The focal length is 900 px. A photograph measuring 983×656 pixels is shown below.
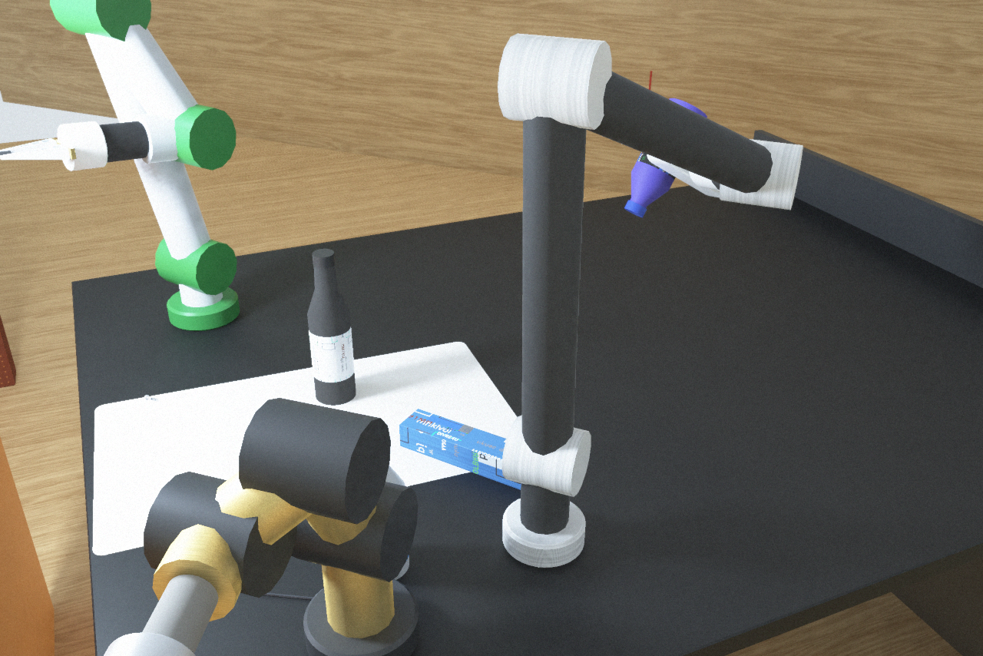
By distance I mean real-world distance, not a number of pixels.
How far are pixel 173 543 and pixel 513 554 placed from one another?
16.52 inches

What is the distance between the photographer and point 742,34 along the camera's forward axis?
382.3cm

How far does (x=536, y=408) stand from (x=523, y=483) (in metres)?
0.112

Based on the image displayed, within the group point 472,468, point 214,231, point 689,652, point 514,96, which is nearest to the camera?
point 514,96

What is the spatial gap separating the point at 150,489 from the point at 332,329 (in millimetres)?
316

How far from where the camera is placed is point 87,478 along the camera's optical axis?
1169 mm

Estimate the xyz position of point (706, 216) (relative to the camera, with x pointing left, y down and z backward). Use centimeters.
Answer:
(-47.8, -24.8, -199.4)

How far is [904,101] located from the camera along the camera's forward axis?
3.691m

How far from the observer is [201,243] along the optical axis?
1.469 m

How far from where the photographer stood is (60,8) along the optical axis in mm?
1225

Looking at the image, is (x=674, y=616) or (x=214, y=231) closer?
(x=674, y=616)

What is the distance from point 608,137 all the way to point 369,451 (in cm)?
36.7

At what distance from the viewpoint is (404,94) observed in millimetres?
4585

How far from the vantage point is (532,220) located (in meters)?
0.837

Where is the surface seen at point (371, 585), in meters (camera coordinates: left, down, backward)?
(0.116, 0.249, -0.867)

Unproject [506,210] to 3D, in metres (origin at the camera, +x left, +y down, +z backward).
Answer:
(-0.069, -0.544, -4.142)

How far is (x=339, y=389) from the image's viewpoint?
1310 mm

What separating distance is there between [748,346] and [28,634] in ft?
4.557

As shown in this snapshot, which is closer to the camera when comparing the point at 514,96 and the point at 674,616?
the point at 514,96

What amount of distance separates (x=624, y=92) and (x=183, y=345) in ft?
3.093

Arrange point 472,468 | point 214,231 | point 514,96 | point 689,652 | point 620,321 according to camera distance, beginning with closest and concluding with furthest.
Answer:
point 514,96 → point 689,652 → point 472,468 → point 620,321 → point 214,231

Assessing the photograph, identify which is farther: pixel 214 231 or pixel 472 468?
pixel 214 231

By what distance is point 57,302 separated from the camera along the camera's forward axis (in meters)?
3.297
